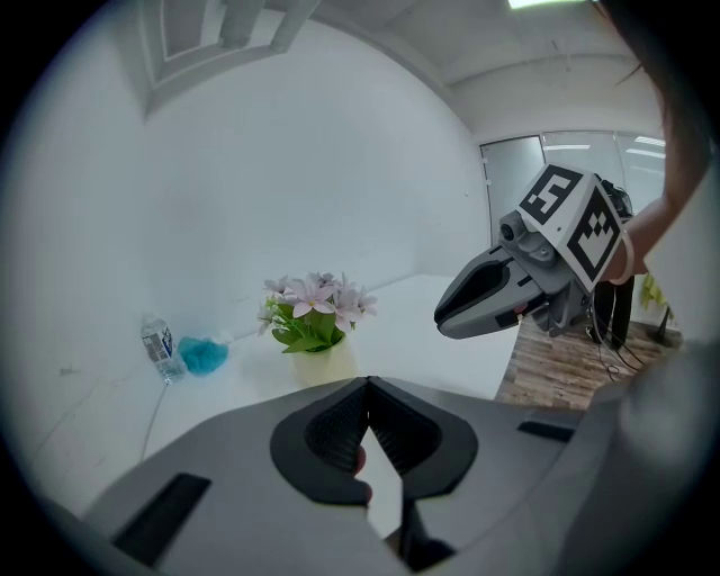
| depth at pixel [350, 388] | 8.7 centimeters |
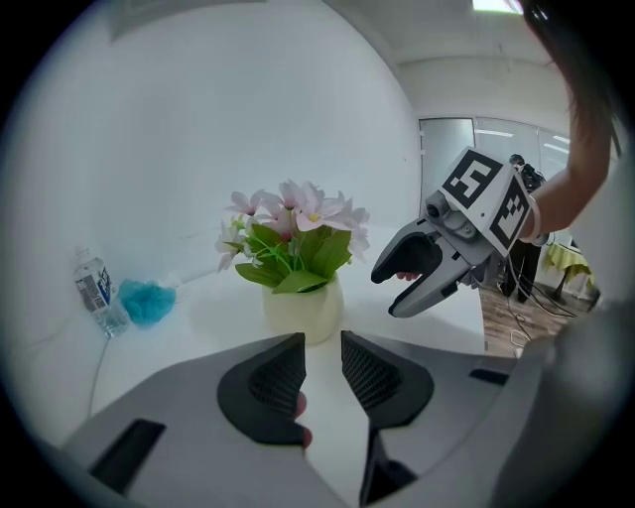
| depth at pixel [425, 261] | 17.7 centimeters |
